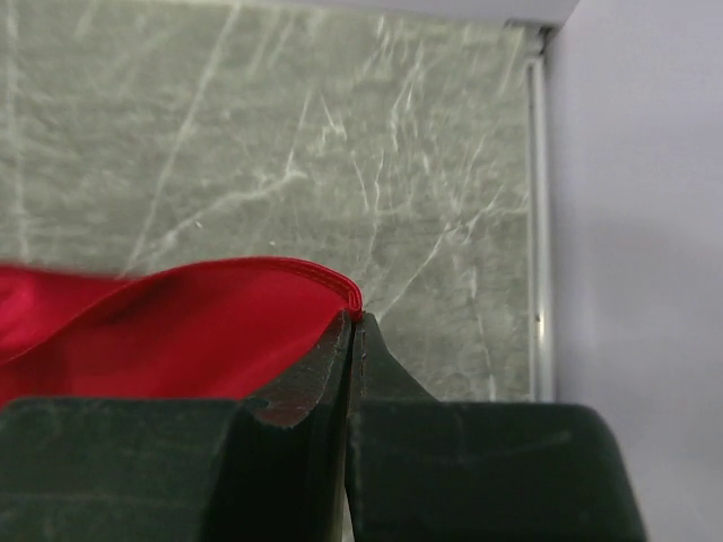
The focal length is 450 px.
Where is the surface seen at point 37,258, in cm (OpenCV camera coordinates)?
(-32.7, -1.0, 43.3)

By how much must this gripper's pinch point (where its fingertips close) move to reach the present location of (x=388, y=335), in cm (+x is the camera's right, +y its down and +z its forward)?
(2.3, 4.8, 29.1)

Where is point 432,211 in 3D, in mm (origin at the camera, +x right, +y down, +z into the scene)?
(65, -59, 464)

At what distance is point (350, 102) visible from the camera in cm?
47.9

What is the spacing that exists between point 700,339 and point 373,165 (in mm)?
320

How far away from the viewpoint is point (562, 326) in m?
0.456

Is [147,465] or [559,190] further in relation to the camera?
[559,190]

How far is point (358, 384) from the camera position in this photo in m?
0.086

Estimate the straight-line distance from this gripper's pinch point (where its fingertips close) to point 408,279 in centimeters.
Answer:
30.4

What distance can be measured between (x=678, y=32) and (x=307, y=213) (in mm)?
340

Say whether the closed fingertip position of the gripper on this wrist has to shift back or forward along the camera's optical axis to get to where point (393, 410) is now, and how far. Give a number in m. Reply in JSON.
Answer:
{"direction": "back", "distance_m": 0.116}

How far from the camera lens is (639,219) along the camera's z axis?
358 millimetres

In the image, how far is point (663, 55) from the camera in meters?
0.336

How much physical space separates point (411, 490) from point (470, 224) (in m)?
0.450

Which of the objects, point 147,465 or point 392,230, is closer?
point 147,465

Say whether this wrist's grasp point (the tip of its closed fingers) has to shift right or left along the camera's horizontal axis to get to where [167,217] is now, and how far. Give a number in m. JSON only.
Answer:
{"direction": "left", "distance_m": 0.199}

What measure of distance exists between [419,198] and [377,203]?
0.044 metres

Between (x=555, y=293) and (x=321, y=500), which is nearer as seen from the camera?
(x=321, y=500)

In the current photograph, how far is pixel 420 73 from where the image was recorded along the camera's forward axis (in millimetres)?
490

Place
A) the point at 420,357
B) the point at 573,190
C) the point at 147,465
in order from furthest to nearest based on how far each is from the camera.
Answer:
1. the point at 573,190
2. the point at 420,357
3. the point at 147,465

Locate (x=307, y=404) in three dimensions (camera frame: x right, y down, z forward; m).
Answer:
(-0.010, 0.023, 0.075)

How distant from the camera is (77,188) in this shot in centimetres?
44.7

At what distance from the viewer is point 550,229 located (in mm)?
471

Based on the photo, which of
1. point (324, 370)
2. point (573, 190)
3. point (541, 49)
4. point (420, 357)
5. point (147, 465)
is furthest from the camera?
point (541, 49)

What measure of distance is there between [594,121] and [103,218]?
19.57 inches

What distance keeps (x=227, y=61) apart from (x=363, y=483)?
20.91 inches

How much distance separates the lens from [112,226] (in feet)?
1.451
